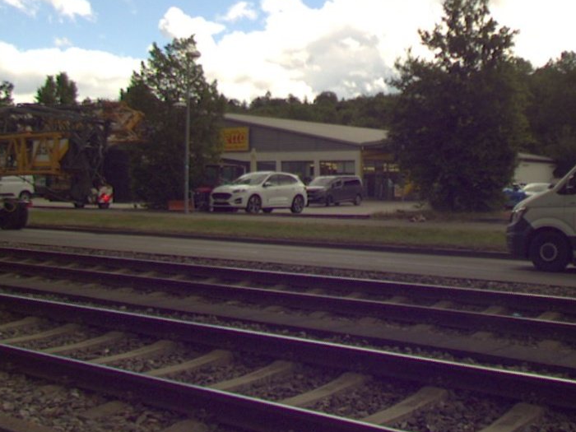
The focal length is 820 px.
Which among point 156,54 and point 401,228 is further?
point 156,54

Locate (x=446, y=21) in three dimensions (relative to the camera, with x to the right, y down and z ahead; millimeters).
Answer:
(5079, -6025, 25599)

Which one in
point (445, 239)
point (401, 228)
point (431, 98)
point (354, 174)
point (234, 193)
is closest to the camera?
point (445, 239)

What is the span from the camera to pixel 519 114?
25648 mm

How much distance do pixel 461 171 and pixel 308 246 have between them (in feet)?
23.1

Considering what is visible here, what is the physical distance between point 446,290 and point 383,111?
59.2 feet

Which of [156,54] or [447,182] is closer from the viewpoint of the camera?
[447,182]

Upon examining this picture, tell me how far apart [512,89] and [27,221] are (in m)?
15.7

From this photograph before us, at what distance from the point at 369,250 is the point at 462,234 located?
2715mm

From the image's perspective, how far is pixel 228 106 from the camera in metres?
36.0

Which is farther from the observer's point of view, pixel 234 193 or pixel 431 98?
pixel 234 193

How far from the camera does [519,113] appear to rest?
1023 inches

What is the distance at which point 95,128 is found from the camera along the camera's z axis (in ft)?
79.9

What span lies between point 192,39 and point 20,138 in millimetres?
13076

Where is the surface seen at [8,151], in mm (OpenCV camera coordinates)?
(-8195, -1869, 24753)

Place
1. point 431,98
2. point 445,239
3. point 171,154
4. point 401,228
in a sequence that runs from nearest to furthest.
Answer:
point 445,239 < point 401,228 < point 431,98 < point 171,154

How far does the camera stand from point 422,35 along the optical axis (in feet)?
86.4

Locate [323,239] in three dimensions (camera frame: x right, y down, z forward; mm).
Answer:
(958, 560, 21257)

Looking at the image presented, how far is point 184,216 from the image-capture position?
31.3 metres

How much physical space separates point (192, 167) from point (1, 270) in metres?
22.6

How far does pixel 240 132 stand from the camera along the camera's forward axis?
2700 inches

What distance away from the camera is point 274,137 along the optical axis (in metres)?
66.7

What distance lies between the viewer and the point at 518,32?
83.9ft
